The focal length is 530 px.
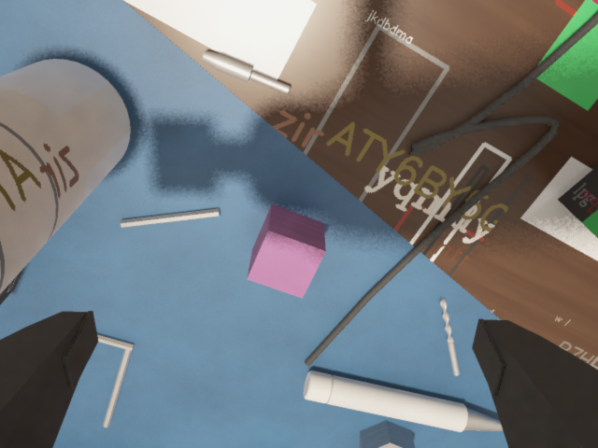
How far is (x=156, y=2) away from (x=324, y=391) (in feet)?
0.693

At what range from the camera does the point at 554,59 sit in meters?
0.219

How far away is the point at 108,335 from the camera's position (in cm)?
29.3

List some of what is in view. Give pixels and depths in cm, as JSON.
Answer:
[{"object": "marker", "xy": [395, 403], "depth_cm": 29.6}, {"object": "plug", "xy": [242, 71], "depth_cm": 22.0}, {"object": "block", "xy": [287, 251], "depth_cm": 23.5}, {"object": "can", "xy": [0, 186], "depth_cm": 13.8}, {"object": "hex key", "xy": [120, 375], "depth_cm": 30.2}]

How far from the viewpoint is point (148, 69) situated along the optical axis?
0.743ft

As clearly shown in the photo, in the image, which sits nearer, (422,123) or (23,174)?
(23,174)

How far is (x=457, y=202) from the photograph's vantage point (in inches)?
10.00

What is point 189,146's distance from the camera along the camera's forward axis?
24.2cm

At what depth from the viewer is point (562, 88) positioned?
22.9 cm

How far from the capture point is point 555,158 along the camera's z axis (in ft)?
0.798

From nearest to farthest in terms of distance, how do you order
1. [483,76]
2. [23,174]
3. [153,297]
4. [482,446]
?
[23,174] < [483,76] < [153,297] < [482,446]

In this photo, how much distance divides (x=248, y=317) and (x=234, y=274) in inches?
1.11

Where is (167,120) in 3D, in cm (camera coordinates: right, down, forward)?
(-5.9, -4.6, 23.7)

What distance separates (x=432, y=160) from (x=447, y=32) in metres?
0.057

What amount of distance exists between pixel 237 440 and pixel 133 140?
19.9 cm

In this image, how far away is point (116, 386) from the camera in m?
0.306

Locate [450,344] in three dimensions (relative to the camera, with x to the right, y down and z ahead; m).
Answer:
(0.084, 0.067, 0.290)

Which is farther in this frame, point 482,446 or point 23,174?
point 482,446
